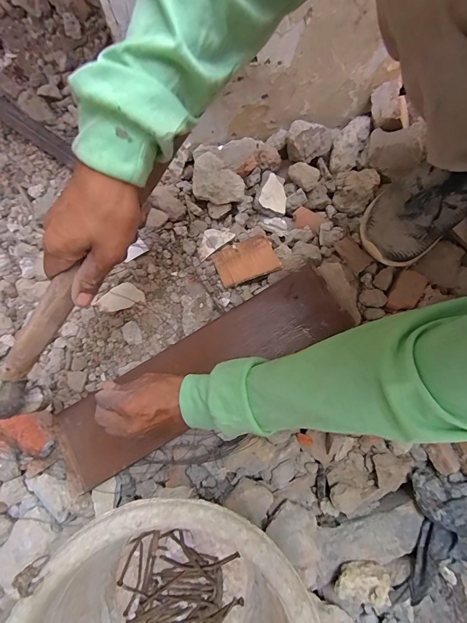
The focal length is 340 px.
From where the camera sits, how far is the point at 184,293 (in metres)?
0.51

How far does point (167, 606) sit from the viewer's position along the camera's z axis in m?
0.39

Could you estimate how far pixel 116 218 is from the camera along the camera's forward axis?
0.846 ft

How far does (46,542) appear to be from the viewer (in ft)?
1.40

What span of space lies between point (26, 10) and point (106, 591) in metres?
0.99

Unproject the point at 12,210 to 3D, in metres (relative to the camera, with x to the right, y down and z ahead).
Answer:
(-0.378, -0.172, 0.574)

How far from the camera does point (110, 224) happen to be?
0.26m

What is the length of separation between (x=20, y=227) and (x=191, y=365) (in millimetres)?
383

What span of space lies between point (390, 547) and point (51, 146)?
75.6 cm

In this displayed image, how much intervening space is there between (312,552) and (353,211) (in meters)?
0.49

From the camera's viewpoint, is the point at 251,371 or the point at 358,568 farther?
the point at 358,568

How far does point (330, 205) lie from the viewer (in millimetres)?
555

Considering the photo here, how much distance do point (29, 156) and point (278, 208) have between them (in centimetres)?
43.4

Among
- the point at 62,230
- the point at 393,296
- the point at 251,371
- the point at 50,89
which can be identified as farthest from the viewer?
the point at 50,89

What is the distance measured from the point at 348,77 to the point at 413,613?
74.3cm

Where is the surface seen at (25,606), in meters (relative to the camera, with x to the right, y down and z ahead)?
(-0.155, 0.219, 0.254)

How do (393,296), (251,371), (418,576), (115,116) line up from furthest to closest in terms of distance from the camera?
1. (393,296)
2. (418,576)
3. (251,371)
4. (115,116)

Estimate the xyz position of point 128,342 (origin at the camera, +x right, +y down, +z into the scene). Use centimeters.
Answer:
(-15.4, 4.6, 49.3)

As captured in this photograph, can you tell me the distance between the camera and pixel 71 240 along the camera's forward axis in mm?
261

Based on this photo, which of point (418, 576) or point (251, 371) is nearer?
point (251, 371)

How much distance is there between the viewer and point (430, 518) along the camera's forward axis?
407 mm

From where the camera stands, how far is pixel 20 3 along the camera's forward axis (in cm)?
66.8

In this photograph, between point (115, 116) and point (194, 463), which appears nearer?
point (115, 116)
